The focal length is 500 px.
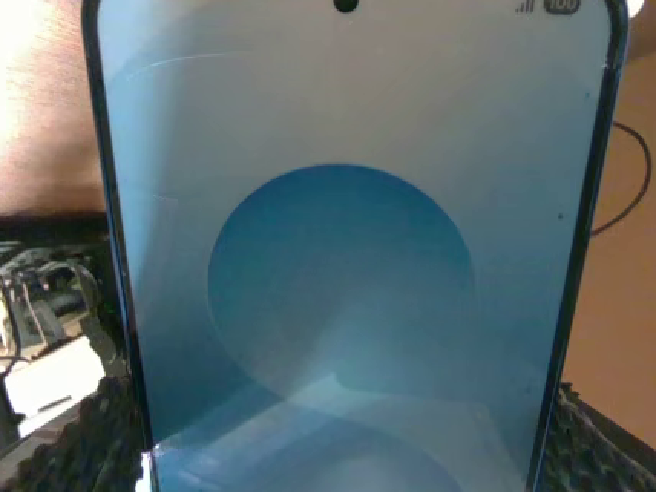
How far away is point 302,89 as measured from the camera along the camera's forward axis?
0.073 meters

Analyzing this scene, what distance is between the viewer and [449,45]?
0.227 feet

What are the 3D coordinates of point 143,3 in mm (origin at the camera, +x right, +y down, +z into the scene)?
(-26, -34, 71)

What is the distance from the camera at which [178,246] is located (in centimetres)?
8.2

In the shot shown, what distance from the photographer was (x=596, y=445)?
71 mm

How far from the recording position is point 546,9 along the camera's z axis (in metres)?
0.066

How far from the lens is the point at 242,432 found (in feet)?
0.302

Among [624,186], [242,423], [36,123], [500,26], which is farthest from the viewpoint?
[624,186]

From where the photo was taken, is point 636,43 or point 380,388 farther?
point 636,43

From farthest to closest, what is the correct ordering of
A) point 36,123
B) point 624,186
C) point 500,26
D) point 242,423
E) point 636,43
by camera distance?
1. point 624,186
2. point 636,43
3. point 36,123
4. point 242,423
5. point 500,26

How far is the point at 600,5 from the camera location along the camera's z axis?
6.3cm

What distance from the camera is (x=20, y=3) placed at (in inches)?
8.61

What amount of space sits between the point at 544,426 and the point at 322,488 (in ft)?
0.140

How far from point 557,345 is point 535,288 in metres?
0.011

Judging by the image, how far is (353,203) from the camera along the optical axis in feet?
0.254

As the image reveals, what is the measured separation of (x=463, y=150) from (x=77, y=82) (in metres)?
0.280

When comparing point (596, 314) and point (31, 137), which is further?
point (596, 314)

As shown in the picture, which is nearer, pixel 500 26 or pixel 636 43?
pixel 500 26

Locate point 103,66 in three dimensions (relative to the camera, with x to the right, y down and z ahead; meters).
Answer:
(-0.033, -0.027, 0.074)

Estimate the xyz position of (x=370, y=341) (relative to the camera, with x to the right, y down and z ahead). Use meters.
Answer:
(0.007, 0.016, 0.084)

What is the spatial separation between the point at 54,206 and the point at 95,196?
0.114 ft
